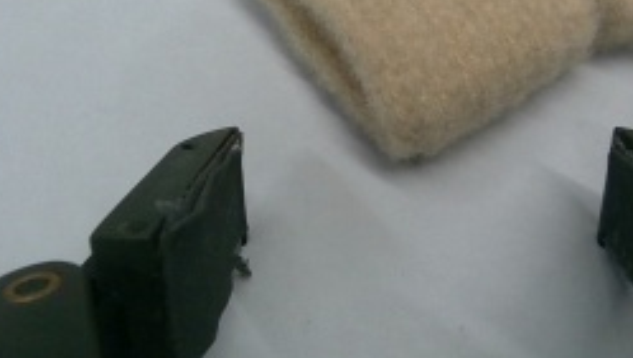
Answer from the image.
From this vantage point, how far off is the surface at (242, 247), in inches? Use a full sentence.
The surface at (242, 247) appears at a camera distance of 4.3 in.
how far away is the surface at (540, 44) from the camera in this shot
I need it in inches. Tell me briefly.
The depth of the surface at (540, 44) is 4.0 in.
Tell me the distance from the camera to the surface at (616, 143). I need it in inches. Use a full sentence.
As far as I can tell, the surface at (616, 143) is 3.3 in from the camera.
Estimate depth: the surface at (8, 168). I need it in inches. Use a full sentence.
The camera's distance to the surface at (8, 168) comes out to 4.8 in.
